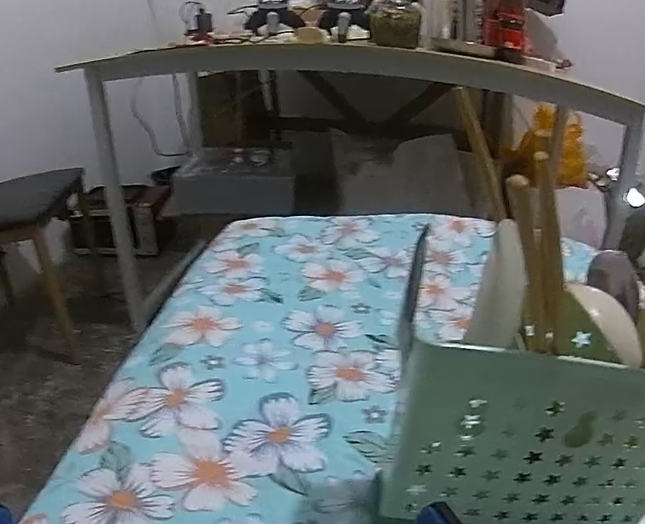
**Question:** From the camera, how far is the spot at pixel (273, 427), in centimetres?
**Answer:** I'd estimate 32.6 centimetres.

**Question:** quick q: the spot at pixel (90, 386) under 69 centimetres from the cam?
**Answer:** No.

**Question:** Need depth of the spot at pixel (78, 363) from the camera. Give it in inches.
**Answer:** 43.9 inches.

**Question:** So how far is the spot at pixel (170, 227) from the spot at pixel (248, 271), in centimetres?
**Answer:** About 132.1 centimetres.

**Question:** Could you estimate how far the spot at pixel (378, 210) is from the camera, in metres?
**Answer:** Looks like 1.357 metres.

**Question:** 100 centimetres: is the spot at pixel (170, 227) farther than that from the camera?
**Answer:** Yes.

